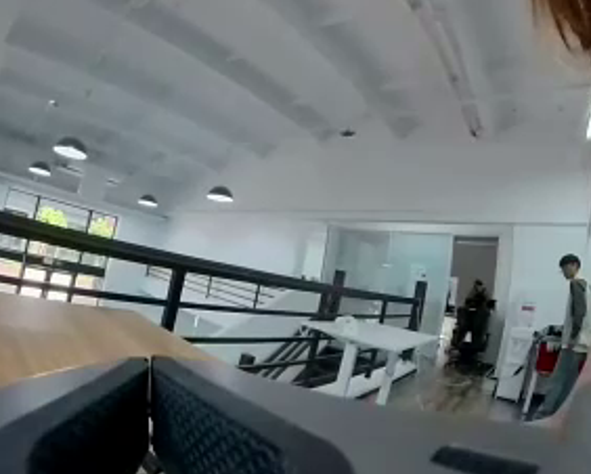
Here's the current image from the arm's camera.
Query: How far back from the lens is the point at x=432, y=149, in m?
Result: 5.691m
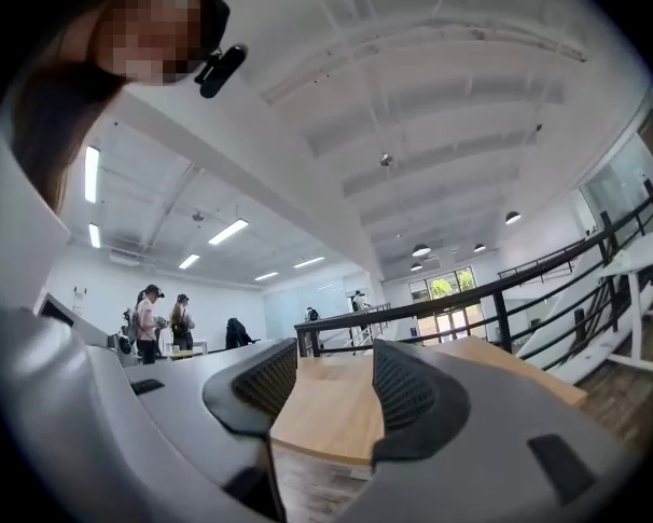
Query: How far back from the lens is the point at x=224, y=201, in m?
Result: 3.318m
